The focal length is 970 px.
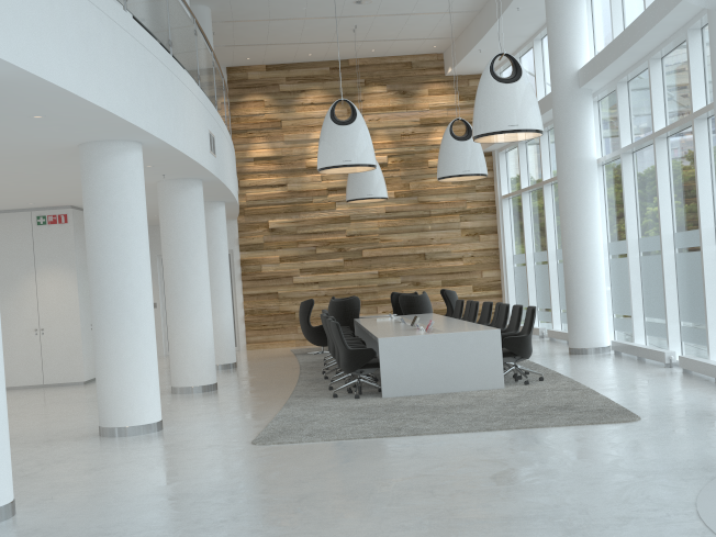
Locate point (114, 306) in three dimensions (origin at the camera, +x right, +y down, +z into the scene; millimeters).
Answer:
(-2536, 403, 10189)

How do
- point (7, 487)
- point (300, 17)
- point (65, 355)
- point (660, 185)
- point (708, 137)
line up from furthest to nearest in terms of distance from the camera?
point (300, 17), point (65, 355), point (660, 185), point (708, 137), point (7, 487)

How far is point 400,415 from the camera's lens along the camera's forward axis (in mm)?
10163

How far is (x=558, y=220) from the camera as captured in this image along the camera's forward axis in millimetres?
19427

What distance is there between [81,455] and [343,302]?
10.00 meters

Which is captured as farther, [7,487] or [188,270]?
[188,270]

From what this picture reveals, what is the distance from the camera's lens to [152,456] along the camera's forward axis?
347 inches

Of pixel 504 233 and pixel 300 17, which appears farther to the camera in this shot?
pixel 504 233

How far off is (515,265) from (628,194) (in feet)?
25.6

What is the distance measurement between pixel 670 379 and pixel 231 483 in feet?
21.1

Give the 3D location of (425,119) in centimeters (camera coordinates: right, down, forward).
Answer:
(160, -354, 2313)

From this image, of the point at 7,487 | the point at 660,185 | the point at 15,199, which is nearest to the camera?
the point at 7,487

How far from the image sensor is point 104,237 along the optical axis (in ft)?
33.5

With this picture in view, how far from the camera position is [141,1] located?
10.2 meters

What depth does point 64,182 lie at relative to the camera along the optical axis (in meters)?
13.6

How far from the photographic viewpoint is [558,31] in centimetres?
1580

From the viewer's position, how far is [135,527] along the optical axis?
20.1ft

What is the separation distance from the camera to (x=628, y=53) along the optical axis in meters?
13.3

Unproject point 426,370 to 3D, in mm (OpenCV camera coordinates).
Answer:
(835, 1242, 11803)

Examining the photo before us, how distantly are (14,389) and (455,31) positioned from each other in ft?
38.2

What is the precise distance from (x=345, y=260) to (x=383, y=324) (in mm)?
7966

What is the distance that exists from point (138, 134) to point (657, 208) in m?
7.69

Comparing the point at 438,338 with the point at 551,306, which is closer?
the point at 438,338
